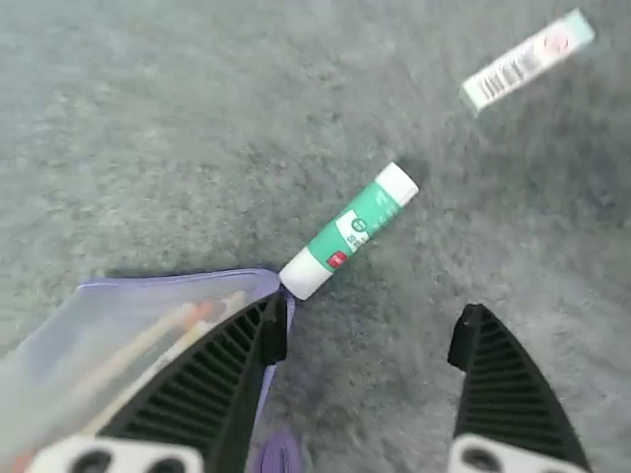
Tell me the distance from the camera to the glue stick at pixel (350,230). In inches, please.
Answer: Around 8.8 in.
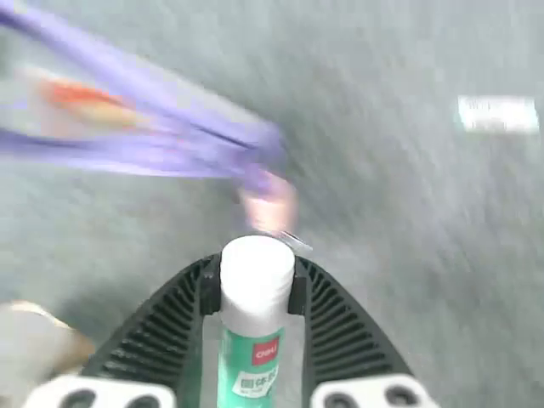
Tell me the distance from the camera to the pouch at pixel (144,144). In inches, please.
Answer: Around 12.7 in.
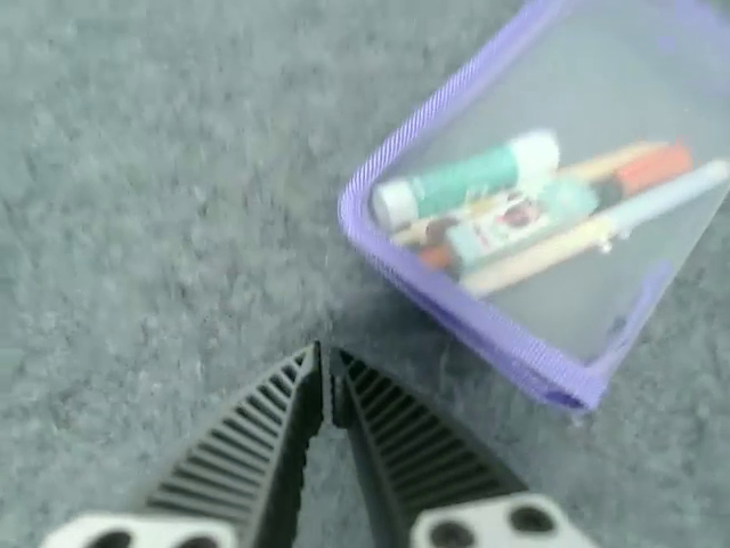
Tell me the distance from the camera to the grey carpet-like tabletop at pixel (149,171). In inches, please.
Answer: Around 8.9 in.
